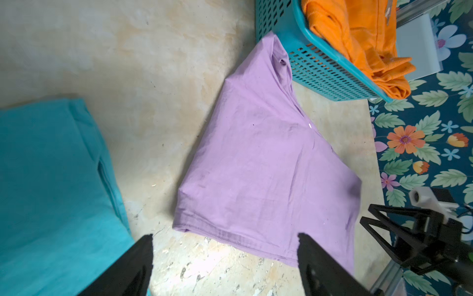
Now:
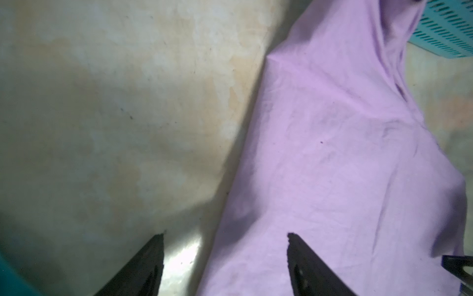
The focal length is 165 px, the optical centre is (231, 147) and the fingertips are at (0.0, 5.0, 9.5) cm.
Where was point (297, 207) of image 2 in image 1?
[239, 155]
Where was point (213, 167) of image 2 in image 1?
[191, 120]
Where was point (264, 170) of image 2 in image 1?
[221, 128]
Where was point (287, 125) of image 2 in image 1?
[234, 111]
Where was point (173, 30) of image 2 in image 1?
[177, 56]
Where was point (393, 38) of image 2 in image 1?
[282, 79]
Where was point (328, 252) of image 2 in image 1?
[258, 186]
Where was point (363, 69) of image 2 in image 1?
[271, 92]
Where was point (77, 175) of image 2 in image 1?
[127, 104]
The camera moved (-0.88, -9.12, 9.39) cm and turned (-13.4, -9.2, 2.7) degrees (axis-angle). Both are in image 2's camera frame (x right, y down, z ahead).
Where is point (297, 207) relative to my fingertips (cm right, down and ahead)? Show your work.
Match in image 1: (239, 155)
Lens distortion: small
Corrected for the turn = (239, 155) rotated by (13.4, 9.2, -2.7) degrees = (266, 115)
Shift in y = 115 - 207 = -92 px
Pixels from centre = 115 - 147 = -32 px
Depth = (focal length · move down - pixels from centre · move ahead) / shift = (165 · (-9.12) - (-32) · 9.39) / (-92) = (-1504.8 - (-300.48)) / (-92) = -1204.32 / (-92) = 13.1 cm
Right of the camera ≈ 5.3 cm
Down from the camera ≈ 4.4 cm
Offset = (right, down, depth) - fingertips = (5.3, 4.4, 13.1) - (0.0, 5.0, 9.5) = (5.3, -0.6, 3.6) cm
Between the fingers? no
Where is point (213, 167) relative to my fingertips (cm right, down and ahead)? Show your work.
Match in image 1: (191, 120)
Lens distortion: small
Corrected for the turn = (191, 120) rotated by (13.4, 9.2, -2.7) degrees = (214, 81)
Shift in y = 81 - 167 = -86 px
Pixels from centre = 81 - 147 = -66 px
Depth = (focal length · move down - pixels from centre · move ahead) / shift = (165 · (-9.12) - (-66) · 9.39) / (-86) = (-1504.8 - (-619.74)) / (-86) = -885.06 / (-86) = 10.3 cm
Right of the camera = (x - centre x) · depth / focal length = (213 - 231) · 10.3 / 165 = -1.1 cm
Down from the camera = (y - centre y) · depth / focal length = (167 - 147) · 10.3 / 165 = 1.2 cm
Offset = (right, down, depth) - fingertips = (-1.1, 1.2, 10.3) - (0.0, 5.0, 9.5) = (-1.1, -3.8, 0.8) cm
Between the fingers? no
